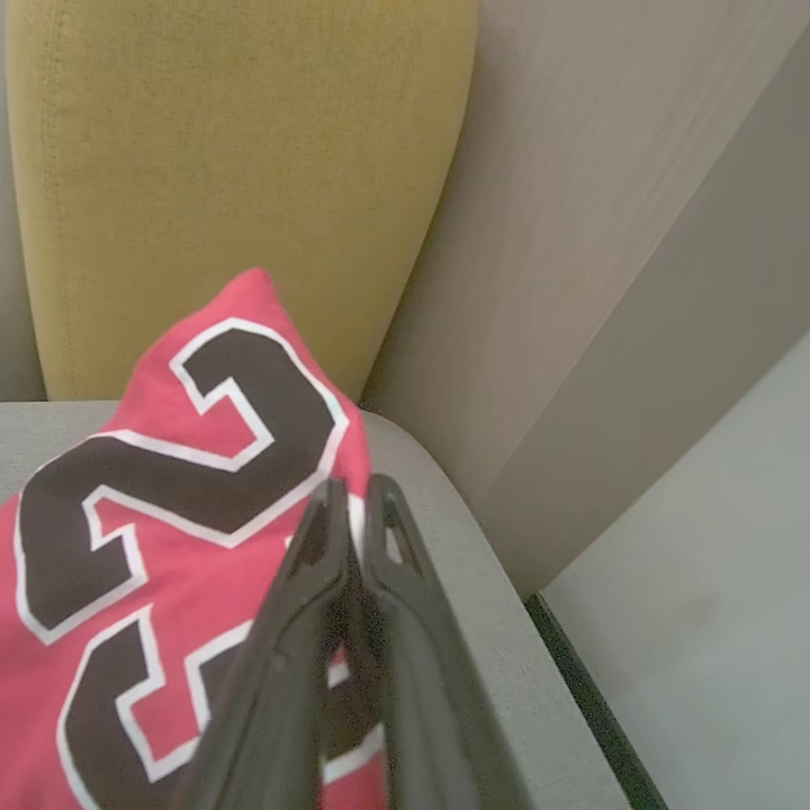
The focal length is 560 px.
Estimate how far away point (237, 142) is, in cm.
34.5
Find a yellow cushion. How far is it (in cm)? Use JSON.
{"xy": [236, 127], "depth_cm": 33.9}
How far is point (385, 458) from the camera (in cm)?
43.2
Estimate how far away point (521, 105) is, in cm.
36.8
